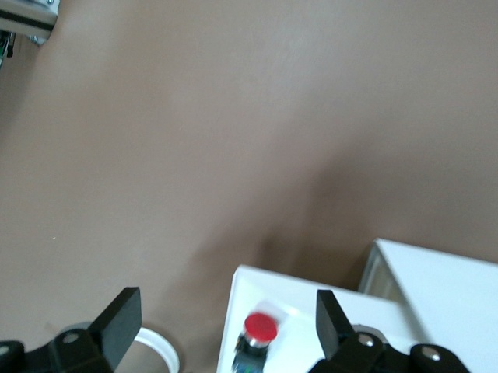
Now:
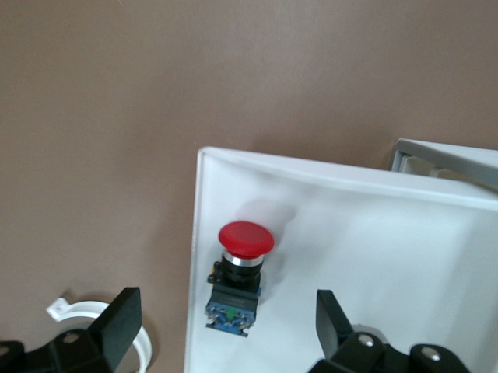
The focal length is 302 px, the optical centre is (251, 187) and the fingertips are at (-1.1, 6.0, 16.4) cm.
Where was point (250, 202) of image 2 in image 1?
[264, 302]
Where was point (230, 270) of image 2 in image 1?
[249, 345]
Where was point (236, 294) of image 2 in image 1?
[252, 358]
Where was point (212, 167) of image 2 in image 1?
[242, 281]
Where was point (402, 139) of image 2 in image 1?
[377, 240]
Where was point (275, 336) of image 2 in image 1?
out of view
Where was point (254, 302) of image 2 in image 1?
[262, 364]
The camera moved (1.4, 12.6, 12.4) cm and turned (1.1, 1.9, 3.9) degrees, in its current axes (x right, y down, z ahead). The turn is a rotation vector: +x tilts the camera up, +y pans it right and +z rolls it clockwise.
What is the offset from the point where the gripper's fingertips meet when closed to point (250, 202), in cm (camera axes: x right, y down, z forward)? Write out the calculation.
Same point in image 1: (264, 302)
Lens distortion: small
With the camera's turn undone = (264, 302) rotated by (-1.1, -1.9, -3.9) degrees = (262, 308)
Shift in y = 308 − 202 = 106 px
Pixels from centre = 308 − 187 = 121 px
Depth = (focal length × move down − pixels from centre × move ahead) / shift = (302 × 12.6 − 121 × 12.4) / 106 = (3805.2 − 1500.4) / 106 = 2304.8 / 106 = 21.7 cm
Right of the camera = (x − centre x) × depth / focal length = (250 − 251) × 21.7 / 302 = -0.1 cm
Down from the camera = (y − centre y) × depth / focal length = (202 − 187) × 21.7 / 302 = 1.1 cm
From the fingertips = (right, down, depth) − fingertips = (-0.1, 1.1, 21.7) − (-1.1, 6.0, 16.4) = (1.0, -4.9, 5.3) cm
Between the fingers? no
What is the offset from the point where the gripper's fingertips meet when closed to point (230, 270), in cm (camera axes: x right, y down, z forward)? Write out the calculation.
Same point in image 1: (249, 345)
Lens distortion: small
With the camera's turn undone = (249, 345) rotated by (-1.1, -1.9, -3.9) degrees = (250, 353)
Shift in y = 353 − 270 = 83 px
Pixels from centre = 353 − 187 = 166 px
Depth = (focal length × move down − pixels from centre × move ahead) / shift = (302 × 12.6 − 166 × 12.4) / 83 = (3805.2 − 2058.4) / 83 = 1746.8 / 83 = 21.0 cm
Right of the camera = (x − centre x) × depth / focal length = (230 − 251) × 21.0 / 302 = -1.5 cm
Down from the camera = (y − centre y) × depth / focal length = (270 − 187) × 21.0 / 302 = 5.8 cm
From the fingertips = (right, down, depth) − fingertips = (-1.5, 5.8, 21.0) − (-1.1, 6.0, 16.4) = (-0.4, -0.2, 4.6) cm
Between the fingers? no
